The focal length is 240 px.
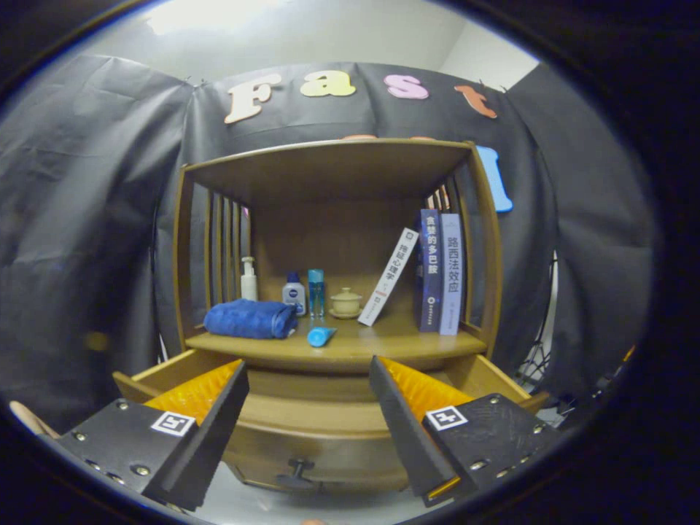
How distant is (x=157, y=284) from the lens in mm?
639

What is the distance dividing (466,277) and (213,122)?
124.7 cm

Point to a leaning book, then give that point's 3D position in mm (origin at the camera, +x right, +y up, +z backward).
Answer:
(389, 278), at (85, -37, -501)

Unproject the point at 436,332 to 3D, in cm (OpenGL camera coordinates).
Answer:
(17.4, -15.2, -43.1)

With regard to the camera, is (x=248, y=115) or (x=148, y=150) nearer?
(x=148, y=150)

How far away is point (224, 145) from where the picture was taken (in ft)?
2.65

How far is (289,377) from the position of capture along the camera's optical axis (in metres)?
0.43

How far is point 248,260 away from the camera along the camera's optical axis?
587 millimetres

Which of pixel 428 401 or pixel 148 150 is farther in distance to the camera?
pixel 148 150

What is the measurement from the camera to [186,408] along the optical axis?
0.07 m

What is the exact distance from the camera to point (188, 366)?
0.32 metres

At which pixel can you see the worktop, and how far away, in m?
(362,343), 0.400 m

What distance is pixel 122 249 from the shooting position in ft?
1.68

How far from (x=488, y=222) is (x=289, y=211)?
21.93 inches

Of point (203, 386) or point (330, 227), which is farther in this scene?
point (330, 227)

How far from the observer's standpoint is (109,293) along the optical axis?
1.490 feet

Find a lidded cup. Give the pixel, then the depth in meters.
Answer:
[346,301], 0.573 meters

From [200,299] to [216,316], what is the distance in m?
0.40

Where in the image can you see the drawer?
(312, 422)

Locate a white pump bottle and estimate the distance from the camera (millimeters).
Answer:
(249, 279), 590 millimeters

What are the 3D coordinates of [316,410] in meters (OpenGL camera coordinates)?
(-0.043, -0.273, -0.311)

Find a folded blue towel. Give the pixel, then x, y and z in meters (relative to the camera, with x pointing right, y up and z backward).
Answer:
[250, 319], at (-0.179, -0.120, -0.396)

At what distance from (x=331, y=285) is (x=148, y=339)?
686 mm
